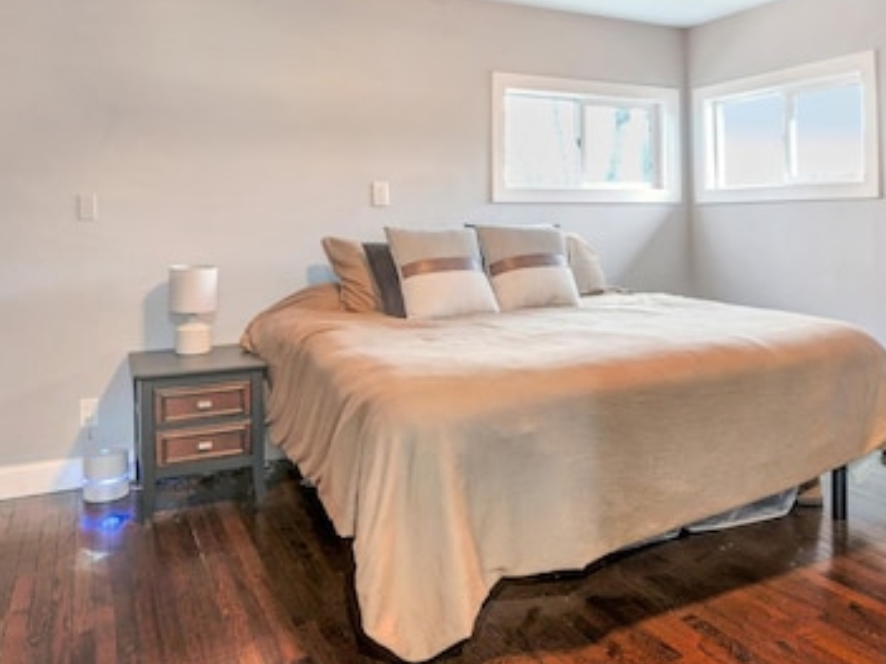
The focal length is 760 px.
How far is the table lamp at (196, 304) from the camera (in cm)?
311.9
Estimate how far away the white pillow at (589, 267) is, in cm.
385.7
